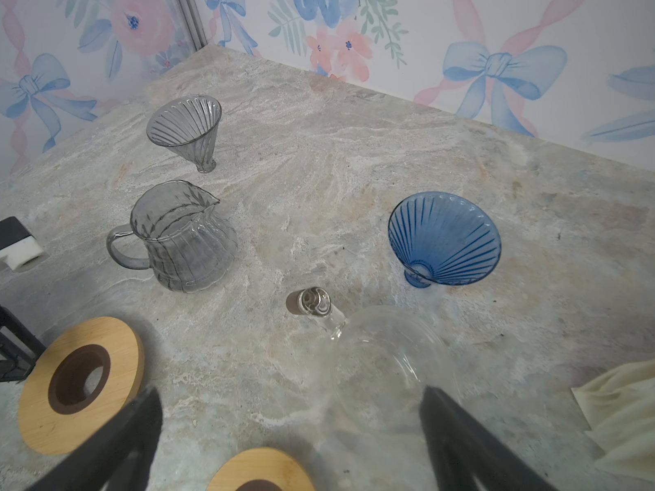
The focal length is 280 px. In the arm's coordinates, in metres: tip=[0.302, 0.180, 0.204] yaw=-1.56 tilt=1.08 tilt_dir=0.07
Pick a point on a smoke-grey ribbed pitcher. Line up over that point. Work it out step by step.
Smoke-grey ribbed pitcher: at (188, 246)
Spot straight below the gripper: (310, 431)
Error right in the picture ≈ -0.118 m
Error up in the picture ≈ 0.151 m
Picture right, in the arm's axes = (cos(yaw), sin(yaw)) = (cos(-1.56), sin(-1.56)) = (0.011, -1.000)
Picture up, in the arm's axes = (-sin(yaw), cos(yaw)) = (1.000, 0.011)
Move = error right · picture right + error up · picture up = -0.118 · (0.011, -1.000) + 0.151 · (1.000, 0.011) = (0.150, 0.120) m
Target = tip + move = (0.302, 0.180) + (0.150, 0.120) = (0.452, 0.300) m
Distance to move = √(0.150² + 0.120²) = 0.192 m
Lined up before moving (within 0.02 m)? 0.192 ≥ 0.02, so no
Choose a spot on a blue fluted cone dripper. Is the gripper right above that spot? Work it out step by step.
Blue fluted cone dripper: at (445, 244)
Spot straight below the gripper: (310, 431)
Error right in the picture ≈ 0.148 m
Error up in the picture ≈ 0.148 m
Picture right, in the arm's axes = (cos(yaw), sin(yaw)) = (cos(-1.56), sin(-1.56)) = (0.011, -1.000)
Picture up, in the arm's axes = (-sin(yaw), cos(yaw)) = (1.000, 0.011)
Move = error right · picture right + error up · picture up = 0.148 · (0.011, -1.000) + 0.148 · (1.000, 0.011) = (0.150, -0.146) m
Target = tip + move = (0.302, 0.180) + (0.150, -0.146) = (0.452, 0.034) m
Distance to move = √(0.150² + (-0.146)²) = 0.209 m
Lined up (within 0.02 m)? 0.209 ≥ 0.02, so no
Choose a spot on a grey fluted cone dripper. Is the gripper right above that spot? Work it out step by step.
Grey fluted cone dripper: at (183, 123)
Spot straight below the gripper: (310, 431)
Error right in the picture ≈ -0.178 m
Error up in the picture ≈ 0.378 m
Picture right, in the arm's axes = (cos(yaw), sin(yaw)) = (cos(-1.56), sin(-1.56)) = (0.011, -1.000)
Picture up, in the arm's axes = (-sin(yaw), cos(yaw)) = (1.000, 0.011)
Move = error right · picture right + error up · picture up = -0.178 · (0.011, -1.000) + 0.378 · (1.000, 0.011) = (0.376, 0.182) m
Target = tip + move = (0.302, 0.180) + (0.376, 0.182) = (0.678, 0.362) m
Distance to move = √(0.376² + 0.182²) = 0.418 m
Lined up (within 0.02 m)? 0.418 ≥ 0.02, so no
